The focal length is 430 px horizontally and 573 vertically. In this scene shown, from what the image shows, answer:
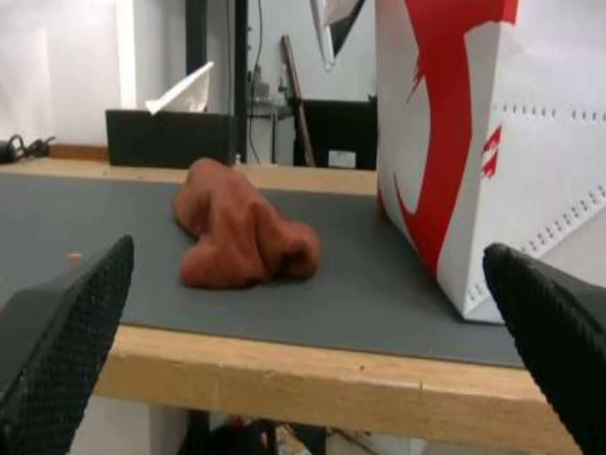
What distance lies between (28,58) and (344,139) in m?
2.14

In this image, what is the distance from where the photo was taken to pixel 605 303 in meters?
0.09

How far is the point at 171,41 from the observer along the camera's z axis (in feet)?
3.38

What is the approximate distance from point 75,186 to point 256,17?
221.9cm

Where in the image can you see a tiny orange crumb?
(75, 256)

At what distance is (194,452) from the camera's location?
122.3 centimetres

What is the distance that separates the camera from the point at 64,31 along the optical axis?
0.86m

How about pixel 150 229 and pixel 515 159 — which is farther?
pixel 150 229

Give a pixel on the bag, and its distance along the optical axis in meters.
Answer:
[550,111], 0.260 meters

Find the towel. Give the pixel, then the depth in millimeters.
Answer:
(239,227), 311 millimeters

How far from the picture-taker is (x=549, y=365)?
0.10 m

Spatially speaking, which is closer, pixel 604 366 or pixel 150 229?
pixel 604 366

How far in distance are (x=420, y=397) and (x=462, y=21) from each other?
0.612ft

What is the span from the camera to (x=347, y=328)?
26.1 centimetres

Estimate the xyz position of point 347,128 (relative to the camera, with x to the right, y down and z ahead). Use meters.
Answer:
(0.282, -0.481, 2.821)

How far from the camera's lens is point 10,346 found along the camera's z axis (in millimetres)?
74

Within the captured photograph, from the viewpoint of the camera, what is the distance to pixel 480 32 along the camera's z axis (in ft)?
0.88

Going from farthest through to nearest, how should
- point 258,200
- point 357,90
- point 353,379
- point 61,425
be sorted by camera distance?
point 357,90 → point 258,200 → point 353,379 → point 61,425

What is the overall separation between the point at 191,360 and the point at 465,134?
0.660 feet

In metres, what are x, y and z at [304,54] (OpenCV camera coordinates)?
(0.003, -0.857, 2.835)
